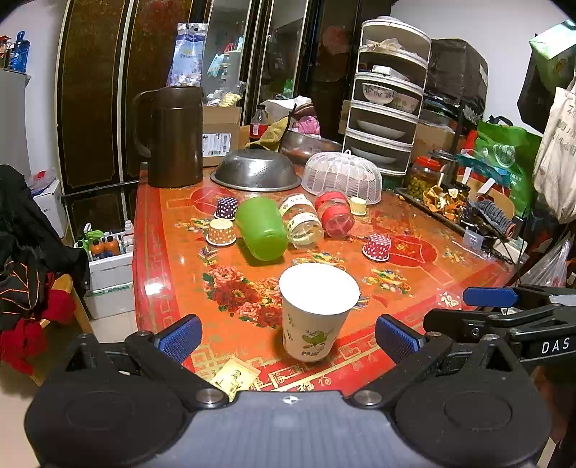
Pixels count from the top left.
nearer the camera? point column 317, row 228 or point column 106, row 314
Tell me briefly.
=> Looks like point column 317, row 228.
how far away is point column 409, row 177 from point column 173, row 97
Roughly is fine. Tell me briefly.
=> Around 75 cm.
Locate a red jar and estimate the distance from the camera (centimeters).
=> column 334, row 214, 45 cm
At which pixel can you see a brown jug, and how far away, in centimeters?
=> column 176, row 137, 56 cm
